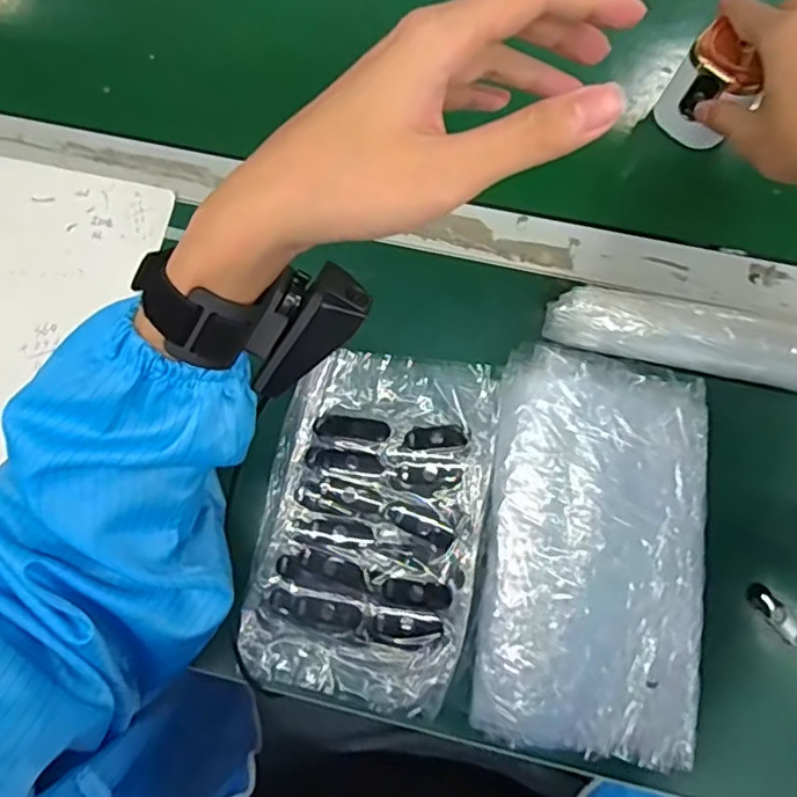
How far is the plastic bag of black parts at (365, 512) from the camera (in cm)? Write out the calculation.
Opposite edges: (409, 358), (339, 698)
True size ≈ 21.4 cm
Size in the image = sqrt((409 - 339)^2 + (698 - 358)^2) = 347 px
Focal length ≈ 650 px
Distance = focal length * true size / size in the image = 650 * 21.4 / 347 = 40.1 cm
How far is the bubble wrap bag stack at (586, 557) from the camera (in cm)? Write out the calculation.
Opposite edges: (610, 357), (578, 754)
True size ≈ 23.4 cm
Size in the image = sqrt((610 - 578)^2 + (754 - 357)^2) = 398 px
Distance = focal length * true size / size in the image = 650 * 23.4 / 398 = 38.2 cm
